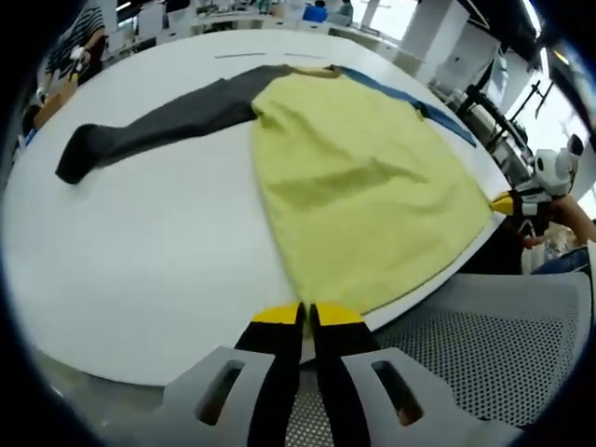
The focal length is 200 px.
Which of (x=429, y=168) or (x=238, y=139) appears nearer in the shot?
(x=238, y=139)

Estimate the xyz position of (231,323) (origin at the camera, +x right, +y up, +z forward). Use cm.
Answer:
(-4.9, -6.8, 10.9)

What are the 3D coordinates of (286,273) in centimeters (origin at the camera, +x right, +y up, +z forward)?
(-1.4, -3.7, 13.4)

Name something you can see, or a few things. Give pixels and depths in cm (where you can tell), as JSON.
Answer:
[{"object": "dark grey sleeve", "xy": [158, 126], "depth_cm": 17.6}, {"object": "grey mesh chair", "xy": [484, 354]}, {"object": "blue sleeve", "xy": [438, 114], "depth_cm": 36.6}, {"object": "white round table", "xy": [139, 260], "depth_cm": 11.1}]

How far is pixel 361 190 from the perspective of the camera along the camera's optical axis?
0.595 ft

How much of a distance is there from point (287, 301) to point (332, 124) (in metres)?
0.203

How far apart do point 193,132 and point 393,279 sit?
0.817 feet

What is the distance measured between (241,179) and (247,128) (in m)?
0.075

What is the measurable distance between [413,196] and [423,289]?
0.098m

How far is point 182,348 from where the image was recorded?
92mm

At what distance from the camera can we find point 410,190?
197 millimetres

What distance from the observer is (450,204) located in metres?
0.207

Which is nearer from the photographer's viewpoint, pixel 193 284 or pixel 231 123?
pixel 193 284

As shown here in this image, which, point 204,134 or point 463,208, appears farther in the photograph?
point 463,208

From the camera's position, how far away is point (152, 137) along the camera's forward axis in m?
0.166

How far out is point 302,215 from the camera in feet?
0.515

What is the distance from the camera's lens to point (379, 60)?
0.600m

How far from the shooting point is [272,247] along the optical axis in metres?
0.141
